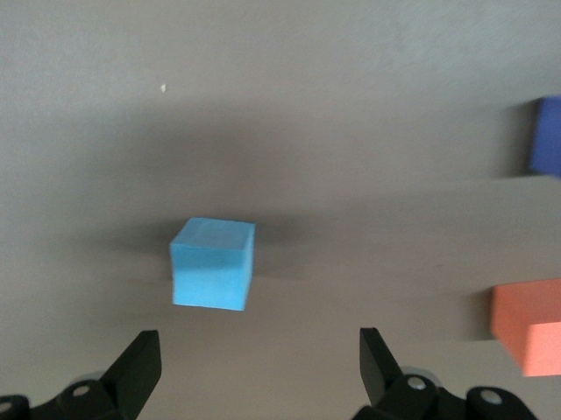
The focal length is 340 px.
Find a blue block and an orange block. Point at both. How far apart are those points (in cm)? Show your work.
Blue block: pixel (211, 249), depth ≈ 26.1 cm
Orange block: pixel (527, 308), depth ≈ 30.3 cm
Offset in the image plane ≈ 28.1 cm
Depth offset = 30.3 - 26.1 = 4.2 cm
Straight-line distance = sqrt(offset in the image plane^2 + depth offset^2) = sqrt(28.1^2 + 4.2^2) = 28.4 cm
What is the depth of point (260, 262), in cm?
34.0
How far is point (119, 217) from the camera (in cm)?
32.6
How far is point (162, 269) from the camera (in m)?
0.35
